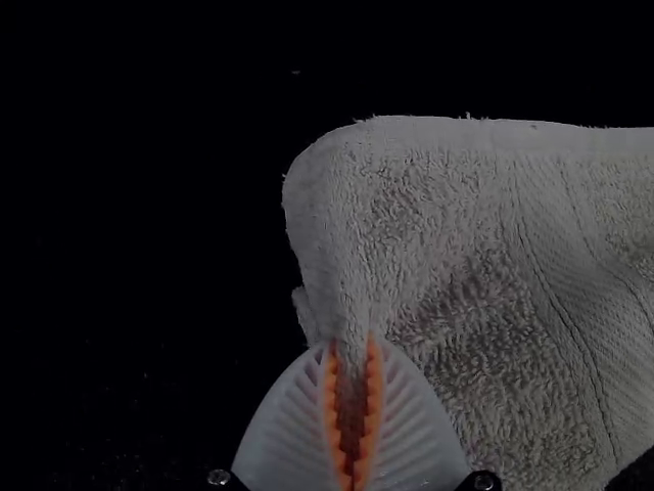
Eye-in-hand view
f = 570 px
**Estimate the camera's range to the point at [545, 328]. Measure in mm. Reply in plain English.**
Seen from the camera, the point at [545, 328] lies at a depth of 150 millimeters.

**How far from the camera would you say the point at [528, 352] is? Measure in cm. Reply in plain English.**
From where the picture was taken, the point at [528, 352] is about 15 centimeters away.

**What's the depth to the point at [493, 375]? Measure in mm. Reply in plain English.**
The distance between the lens and the point at [493, 375] is 148 millimeters.

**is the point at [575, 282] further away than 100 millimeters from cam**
yes

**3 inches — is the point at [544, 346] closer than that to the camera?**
no

